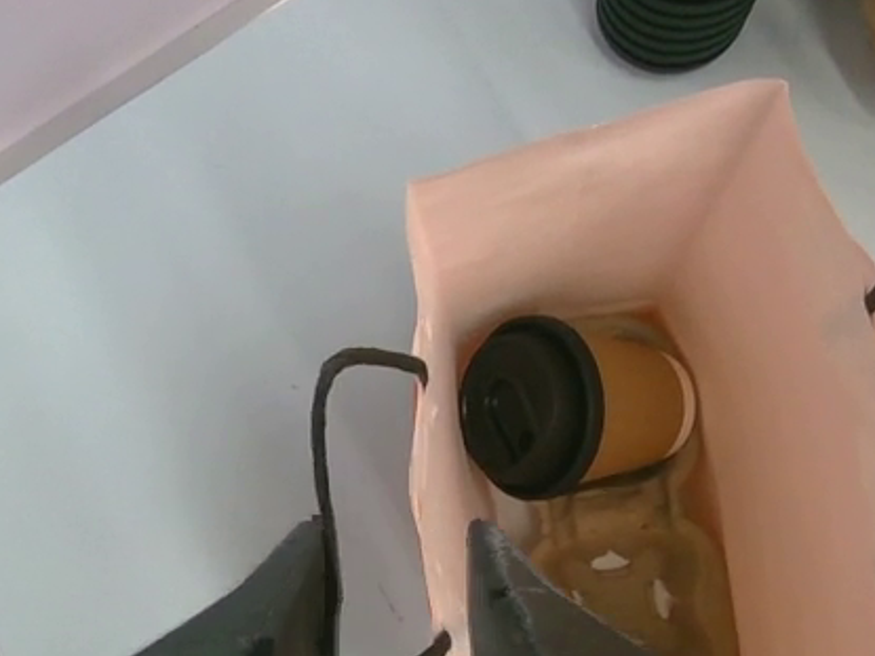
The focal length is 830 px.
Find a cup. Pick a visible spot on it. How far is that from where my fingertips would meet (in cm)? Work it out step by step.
Where the fingertips would meet: pixel (393, 532), depth ≈ 14.9 cm
Cup: pixel (572, 408), depth ≈ 37.1 cm
Ahead = object depth - fingertip depth = 37.1 - 14.9 = 22.2 cm
Right of the fingertips ≈ 7.8 cm
Down from the fingertips ≈ -3.0 cm
Total distance = √(ahead² + right² + down²) = √(22.2² + 7.8² + (-3.0)²) = 23.7 cm
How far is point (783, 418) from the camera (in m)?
0.296
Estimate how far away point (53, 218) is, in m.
0.563
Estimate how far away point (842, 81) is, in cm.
48.7
